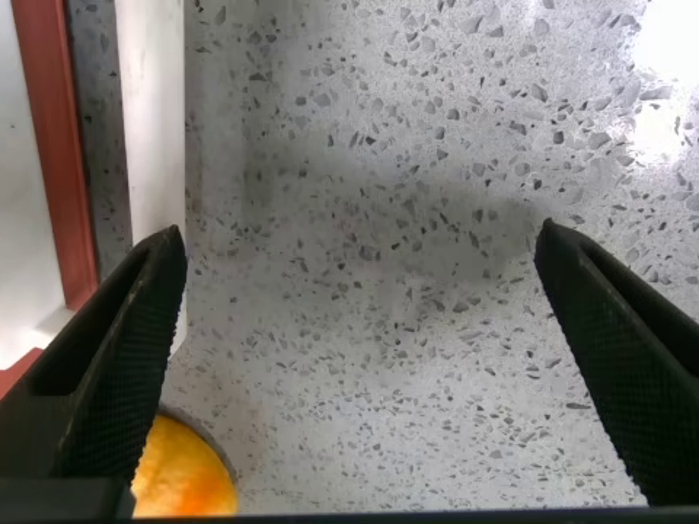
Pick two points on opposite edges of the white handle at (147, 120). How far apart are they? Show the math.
Physical size ≈ 1.7 cm
Edges: (124, 121), (184, 119)
Size in the image = √((184 - 124)² + (121 - 119)²) = 60 px
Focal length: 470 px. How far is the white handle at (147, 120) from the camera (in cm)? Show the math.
Depth = focal length × physical size / size in the image = 470 × 1.7 / 60 = 13.3 cm
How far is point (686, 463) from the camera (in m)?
0.072
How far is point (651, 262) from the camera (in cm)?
13.4
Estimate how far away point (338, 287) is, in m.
0.167
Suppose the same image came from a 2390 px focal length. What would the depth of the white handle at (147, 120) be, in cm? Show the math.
Depth = focal length × physical size / size in the image = 2390 × 1.7 / 60 = 67.7 cm
